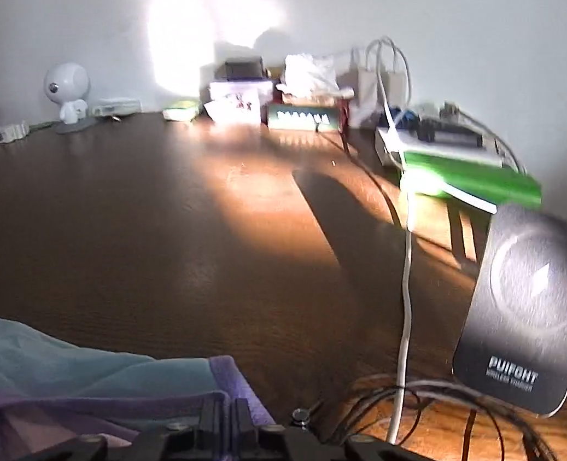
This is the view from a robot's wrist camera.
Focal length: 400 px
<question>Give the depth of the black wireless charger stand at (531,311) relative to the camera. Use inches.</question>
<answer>6.2 in</answer>
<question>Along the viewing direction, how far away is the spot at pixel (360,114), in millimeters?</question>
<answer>569 mm</answer>
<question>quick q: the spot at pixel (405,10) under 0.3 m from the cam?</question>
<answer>No</answer>
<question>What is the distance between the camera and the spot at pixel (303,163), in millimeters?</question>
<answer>451 mm</answer>
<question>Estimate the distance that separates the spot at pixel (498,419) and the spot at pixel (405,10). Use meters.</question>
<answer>0.569 m</answer>
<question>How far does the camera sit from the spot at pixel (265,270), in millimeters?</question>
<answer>279 mm</answer>
